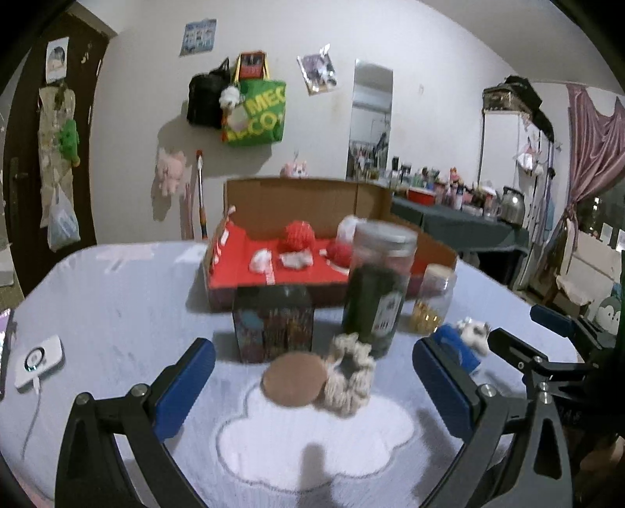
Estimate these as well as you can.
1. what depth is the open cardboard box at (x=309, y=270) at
38.7cm
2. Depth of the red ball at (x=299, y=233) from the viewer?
42.8cm
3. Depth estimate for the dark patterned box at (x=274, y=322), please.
19.1cm
